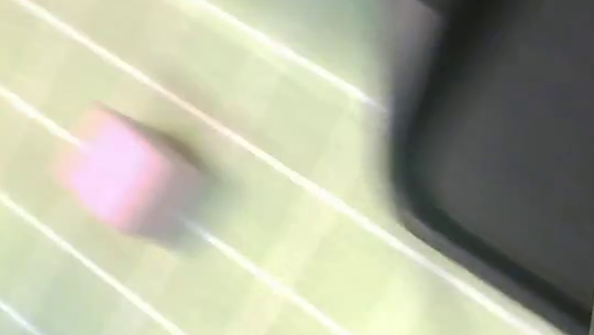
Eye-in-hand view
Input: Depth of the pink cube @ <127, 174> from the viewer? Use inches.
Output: 15.4 in.
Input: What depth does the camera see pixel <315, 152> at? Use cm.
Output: 40.4 cm.
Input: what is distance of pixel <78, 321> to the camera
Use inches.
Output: 16.8 in.
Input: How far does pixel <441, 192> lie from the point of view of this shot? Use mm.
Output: 371 mm.
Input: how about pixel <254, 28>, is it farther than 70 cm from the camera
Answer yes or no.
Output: No.
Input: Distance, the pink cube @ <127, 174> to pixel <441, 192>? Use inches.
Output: 4.8 in.
